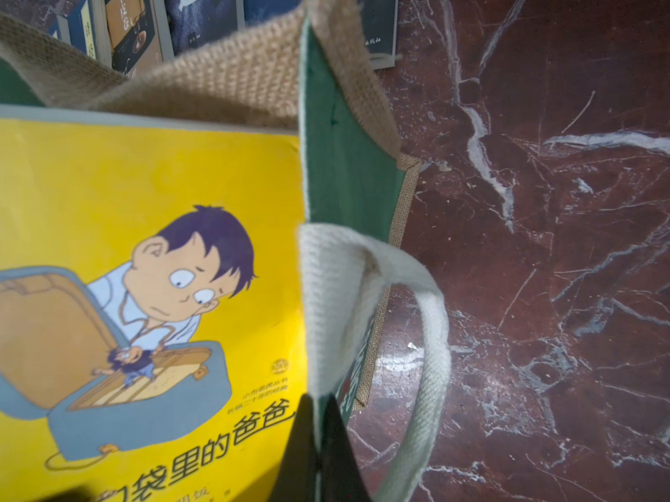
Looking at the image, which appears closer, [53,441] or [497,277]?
[53,441]

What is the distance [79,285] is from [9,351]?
0.085 ft

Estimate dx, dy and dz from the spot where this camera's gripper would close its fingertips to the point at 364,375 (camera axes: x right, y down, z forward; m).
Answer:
(0.038, 0.079, 0.222)

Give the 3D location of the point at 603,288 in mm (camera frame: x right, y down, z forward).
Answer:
(218, 29, 247)

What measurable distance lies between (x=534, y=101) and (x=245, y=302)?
0.925 feet

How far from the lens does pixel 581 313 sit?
0.829ft

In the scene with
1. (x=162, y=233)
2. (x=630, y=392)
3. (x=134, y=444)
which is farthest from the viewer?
(x=630, y=392)

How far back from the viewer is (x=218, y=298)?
10.5 centimetres

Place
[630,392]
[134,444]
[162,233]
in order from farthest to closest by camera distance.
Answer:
[630,392]
[134,444]
[162,233]

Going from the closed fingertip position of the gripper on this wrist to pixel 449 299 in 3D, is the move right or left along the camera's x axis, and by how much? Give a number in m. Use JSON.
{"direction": "right", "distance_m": 0.116}

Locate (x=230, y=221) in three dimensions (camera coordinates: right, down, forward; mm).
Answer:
(-37, -10, 97)

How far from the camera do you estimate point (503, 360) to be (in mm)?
274

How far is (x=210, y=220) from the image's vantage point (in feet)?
0.304

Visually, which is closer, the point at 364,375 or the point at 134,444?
the point at 134,444

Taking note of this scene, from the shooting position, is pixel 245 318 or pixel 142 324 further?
pixel 245 318

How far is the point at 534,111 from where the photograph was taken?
0.821 ft

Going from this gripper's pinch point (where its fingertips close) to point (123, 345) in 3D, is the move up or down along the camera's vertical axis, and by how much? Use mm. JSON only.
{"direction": "up", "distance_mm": 19}

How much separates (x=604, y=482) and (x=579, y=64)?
327 mm

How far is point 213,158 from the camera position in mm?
86

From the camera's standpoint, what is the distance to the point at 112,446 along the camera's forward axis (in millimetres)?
103

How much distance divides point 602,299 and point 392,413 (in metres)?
0.212

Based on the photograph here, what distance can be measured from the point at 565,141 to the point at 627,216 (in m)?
0.071

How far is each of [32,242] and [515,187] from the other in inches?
12.14

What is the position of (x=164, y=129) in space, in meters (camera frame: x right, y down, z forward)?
(-0.049, -0.032, 0.076)

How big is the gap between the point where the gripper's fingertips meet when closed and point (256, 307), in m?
0.043

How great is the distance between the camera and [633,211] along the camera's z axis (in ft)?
0.776

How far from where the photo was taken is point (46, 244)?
2.81 inches
